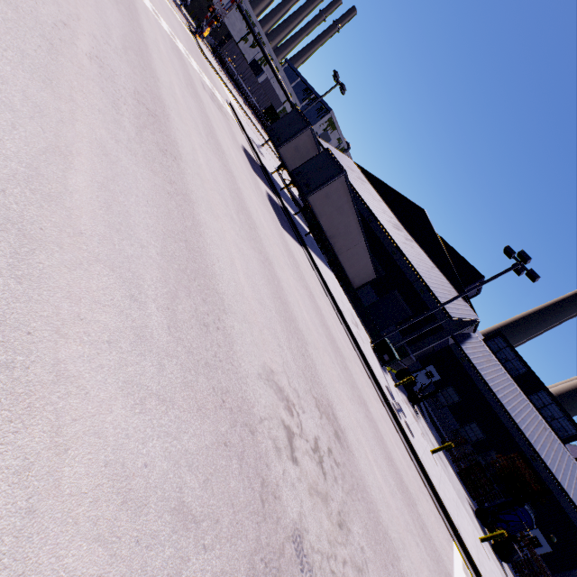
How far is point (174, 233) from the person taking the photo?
5.41m

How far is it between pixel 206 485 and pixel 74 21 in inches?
400

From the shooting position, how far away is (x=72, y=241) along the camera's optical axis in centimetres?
331

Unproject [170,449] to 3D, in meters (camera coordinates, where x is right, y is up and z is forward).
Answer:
(-1.20, -1.64, 2.94)

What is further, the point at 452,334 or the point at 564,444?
the point at 564,444

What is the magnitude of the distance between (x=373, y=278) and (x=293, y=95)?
213ft

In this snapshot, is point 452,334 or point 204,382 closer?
point 204,382

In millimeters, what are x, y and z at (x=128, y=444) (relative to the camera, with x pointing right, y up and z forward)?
(-1451, -1410, 2615)

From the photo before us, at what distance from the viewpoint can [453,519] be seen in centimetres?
1109

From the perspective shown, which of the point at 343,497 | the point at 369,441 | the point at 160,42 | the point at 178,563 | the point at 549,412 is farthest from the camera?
the point at 549,412

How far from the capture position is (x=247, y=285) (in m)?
7.08

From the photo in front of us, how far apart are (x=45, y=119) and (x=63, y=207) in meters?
1.69

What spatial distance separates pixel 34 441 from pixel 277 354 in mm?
4587

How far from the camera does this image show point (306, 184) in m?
17.8

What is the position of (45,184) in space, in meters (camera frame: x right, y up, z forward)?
(-2.89, 1.24, 3.43)

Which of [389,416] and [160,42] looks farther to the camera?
[160,42]

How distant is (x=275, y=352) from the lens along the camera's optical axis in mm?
6359

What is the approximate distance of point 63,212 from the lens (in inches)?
135

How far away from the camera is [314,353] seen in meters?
8.61

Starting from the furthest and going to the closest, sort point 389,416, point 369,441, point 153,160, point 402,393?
1. point 402,393
2. point 389,416
3. point 369,441
4. point 153,160

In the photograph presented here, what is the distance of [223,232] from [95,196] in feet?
12.2

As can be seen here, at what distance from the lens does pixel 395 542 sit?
629cm

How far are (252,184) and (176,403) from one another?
1396 centimetres
